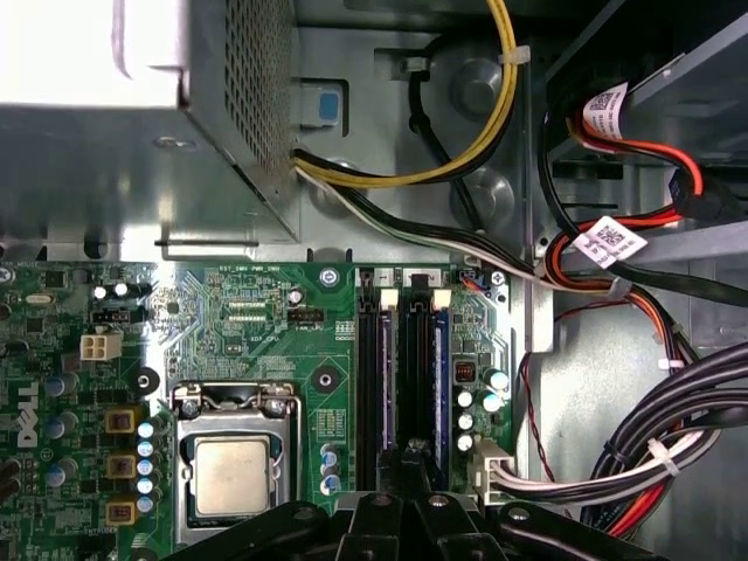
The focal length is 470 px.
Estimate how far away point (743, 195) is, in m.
0.217
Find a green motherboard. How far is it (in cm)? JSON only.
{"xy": [129, 359], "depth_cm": 19.2}
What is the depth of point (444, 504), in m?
0.107
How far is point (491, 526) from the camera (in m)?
0.100
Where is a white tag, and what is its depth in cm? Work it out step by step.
Pixel: (601, 113)
Edges: (585, 107), (620, 110)
Size in pixels = sqrt((620 - 585)^2 + (110 - 107)^2) = 35 px
Physical size: about 1.1 cm
Distance = focal length * physical size / size in pixels = 470 * 1.1 / 35 = 14.8 cm
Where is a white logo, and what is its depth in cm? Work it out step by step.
Pixel: (27, 417)
Edges: (28, 387), (28, 447)
Size in pixels = 447 - 387 = 60 px
Physical size: about 2.4 cm
Distance = focal length * physical size / size in pixels = 470 * 2.4 / 60 = 18.8 cm
